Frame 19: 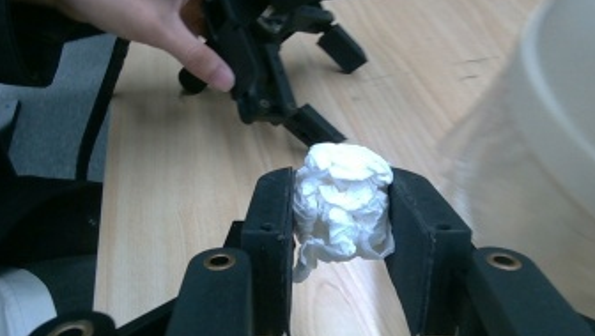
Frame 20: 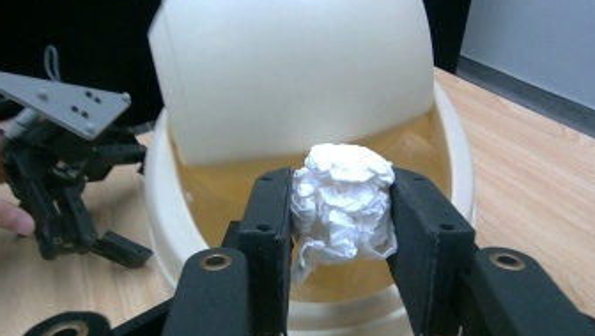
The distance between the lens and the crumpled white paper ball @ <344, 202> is 9cm.
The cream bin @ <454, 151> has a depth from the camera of 14cm.
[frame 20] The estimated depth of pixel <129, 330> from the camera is 6cm.
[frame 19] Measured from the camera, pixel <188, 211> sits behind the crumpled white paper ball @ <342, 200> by 16cm.
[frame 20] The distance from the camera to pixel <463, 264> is 7cm.
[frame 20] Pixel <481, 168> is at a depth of 37cm.
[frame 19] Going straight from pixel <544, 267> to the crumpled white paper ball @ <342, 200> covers 7cm.
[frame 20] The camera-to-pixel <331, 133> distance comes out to 13cm.
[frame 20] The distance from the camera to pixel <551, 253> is 28cm.
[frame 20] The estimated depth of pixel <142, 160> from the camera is 37cm.
